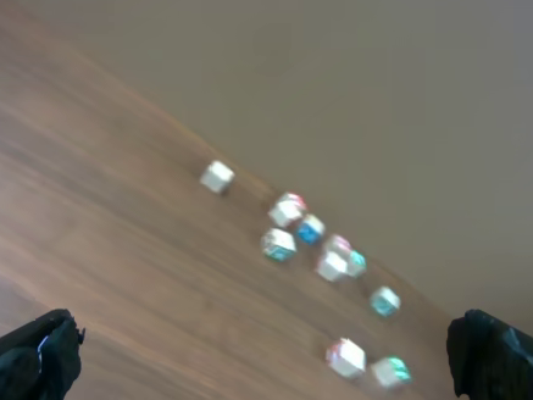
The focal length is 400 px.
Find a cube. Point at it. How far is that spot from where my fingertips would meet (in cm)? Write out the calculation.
Where the fingertips would meet: pixel (267, 330), depth ≈ 9.5 cm
Cube: pixel (344, 354), depth ≈ 49.1 cm
Forward = object depth - fingertip depth = 49.1 - 9.5 = 39.6 cm
Right of the fingertips ≈ 9.1 cm
Down from the fingertips ≈ 17.0 cm
Distance = sqrt(forward^2 + right^2 + down^2) = sqrt(39.6^2 + 9.1^2 + 17.0^2) = 44.0 cm
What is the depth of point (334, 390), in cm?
48.0
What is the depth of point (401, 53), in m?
0.546
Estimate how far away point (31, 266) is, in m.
0.351
